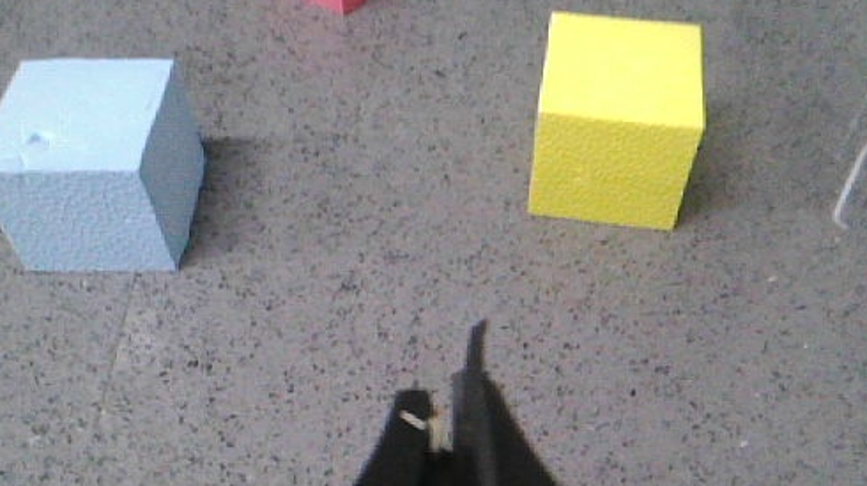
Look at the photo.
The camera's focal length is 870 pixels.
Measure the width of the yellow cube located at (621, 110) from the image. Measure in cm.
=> 5.8 cm
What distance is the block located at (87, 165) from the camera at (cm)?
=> 30.5 cm.
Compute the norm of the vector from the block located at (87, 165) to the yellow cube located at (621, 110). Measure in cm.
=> About 19.0 cm.
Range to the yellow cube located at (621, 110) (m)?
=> I'd say 0.317 m.
